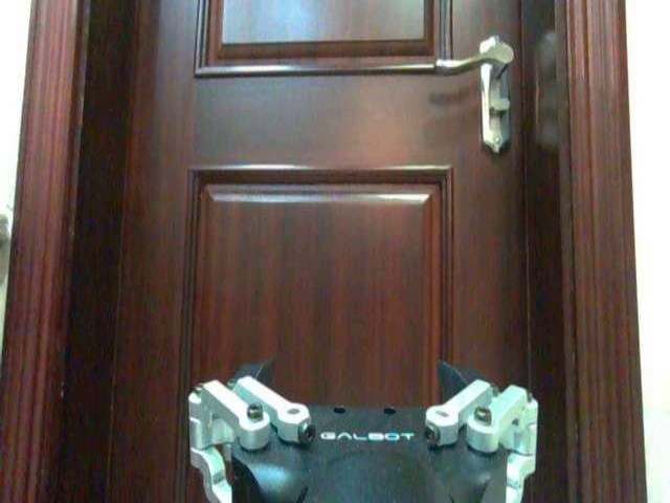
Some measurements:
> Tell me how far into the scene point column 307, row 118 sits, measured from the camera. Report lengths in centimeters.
Around 57.6 centimeters
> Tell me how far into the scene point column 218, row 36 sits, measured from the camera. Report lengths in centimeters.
Around 60.2 centimeters
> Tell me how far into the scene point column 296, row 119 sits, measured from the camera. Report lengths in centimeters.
Around 57.8 centimeters
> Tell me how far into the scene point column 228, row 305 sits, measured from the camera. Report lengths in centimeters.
Around 56.1 centimeters
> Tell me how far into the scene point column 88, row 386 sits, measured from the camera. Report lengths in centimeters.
Around 51.0 centimeters
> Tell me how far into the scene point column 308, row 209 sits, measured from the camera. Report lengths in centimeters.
Around 56.6 centimeters
